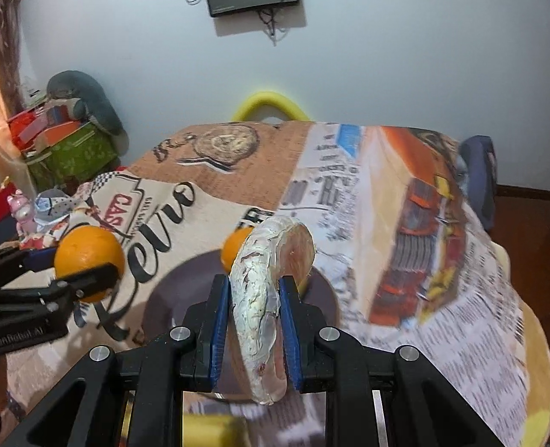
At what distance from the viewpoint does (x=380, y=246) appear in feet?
0.999

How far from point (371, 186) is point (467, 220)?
0.542 feet

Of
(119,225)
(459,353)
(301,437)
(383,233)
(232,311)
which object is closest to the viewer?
(232,311)

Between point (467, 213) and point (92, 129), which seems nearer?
point (467, 213)

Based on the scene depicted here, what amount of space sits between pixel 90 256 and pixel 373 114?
1.262 meters

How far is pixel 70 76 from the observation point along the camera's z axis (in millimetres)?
979

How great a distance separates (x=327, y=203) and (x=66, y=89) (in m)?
1.567

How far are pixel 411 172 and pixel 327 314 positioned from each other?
0.269 m

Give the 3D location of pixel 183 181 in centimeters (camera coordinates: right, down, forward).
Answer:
(-15.5, -7.2, 42.8)

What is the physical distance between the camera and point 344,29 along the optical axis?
2.905ft

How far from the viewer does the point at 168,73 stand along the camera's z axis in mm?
1113

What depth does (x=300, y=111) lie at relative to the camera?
117.3cm

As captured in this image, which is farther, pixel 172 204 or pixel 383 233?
pixel 172 204

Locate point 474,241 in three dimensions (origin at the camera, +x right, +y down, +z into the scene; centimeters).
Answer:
(27.6, 2.6, 28.7)

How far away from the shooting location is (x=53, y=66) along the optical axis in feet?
3.419

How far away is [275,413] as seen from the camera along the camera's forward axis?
0.176 meters

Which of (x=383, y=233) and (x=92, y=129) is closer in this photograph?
(x=383, y=233)

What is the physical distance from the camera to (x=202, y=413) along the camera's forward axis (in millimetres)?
176

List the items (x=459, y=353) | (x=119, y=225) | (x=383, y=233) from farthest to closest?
(x=119, y=225)
(x=383, y=233)
(x=459, y=353)

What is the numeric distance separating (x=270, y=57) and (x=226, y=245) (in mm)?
1070

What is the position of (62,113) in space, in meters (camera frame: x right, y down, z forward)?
(-1.174, -0.625, 1.023)

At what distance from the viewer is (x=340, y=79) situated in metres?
1.043

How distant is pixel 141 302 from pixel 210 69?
1.178 meters
